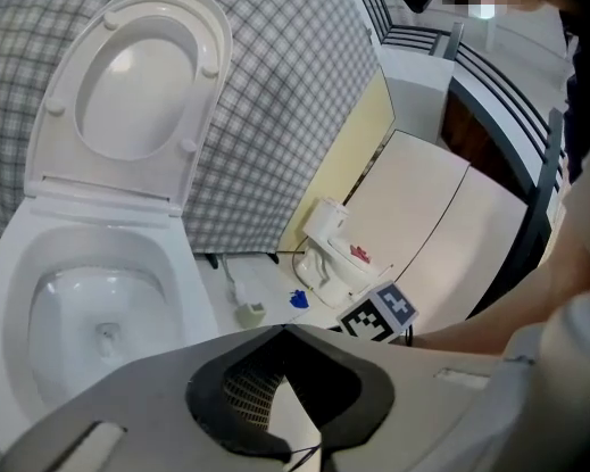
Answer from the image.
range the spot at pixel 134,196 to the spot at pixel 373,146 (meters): 1.7
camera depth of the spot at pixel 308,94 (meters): 0.7
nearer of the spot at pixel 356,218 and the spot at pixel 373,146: spot at pixel 373,146
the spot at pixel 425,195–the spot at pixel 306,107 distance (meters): 1.3
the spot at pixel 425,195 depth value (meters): 1.4
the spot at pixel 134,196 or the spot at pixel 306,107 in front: spot at pixel 134,196
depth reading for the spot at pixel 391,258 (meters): 1.5
